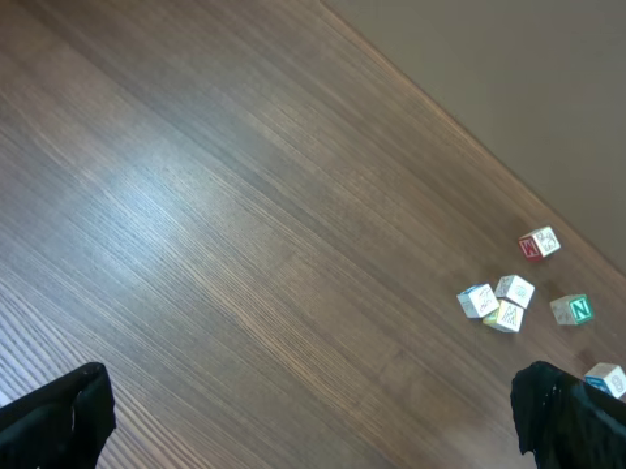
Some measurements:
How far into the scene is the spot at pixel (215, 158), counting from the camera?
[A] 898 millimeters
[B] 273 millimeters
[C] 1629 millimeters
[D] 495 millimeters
D
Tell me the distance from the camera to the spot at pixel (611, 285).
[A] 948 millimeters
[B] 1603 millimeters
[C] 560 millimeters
C
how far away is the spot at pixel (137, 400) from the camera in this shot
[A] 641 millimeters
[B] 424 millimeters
B
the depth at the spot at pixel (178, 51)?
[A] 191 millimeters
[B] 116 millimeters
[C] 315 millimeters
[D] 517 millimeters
D
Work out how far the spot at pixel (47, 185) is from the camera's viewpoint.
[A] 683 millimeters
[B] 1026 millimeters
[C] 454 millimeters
C
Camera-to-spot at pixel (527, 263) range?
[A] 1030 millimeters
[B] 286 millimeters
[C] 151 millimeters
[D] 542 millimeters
D
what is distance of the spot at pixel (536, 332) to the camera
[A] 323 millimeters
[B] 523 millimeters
B
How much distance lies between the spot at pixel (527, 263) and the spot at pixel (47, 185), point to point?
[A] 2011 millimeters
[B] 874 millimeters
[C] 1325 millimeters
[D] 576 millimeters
D
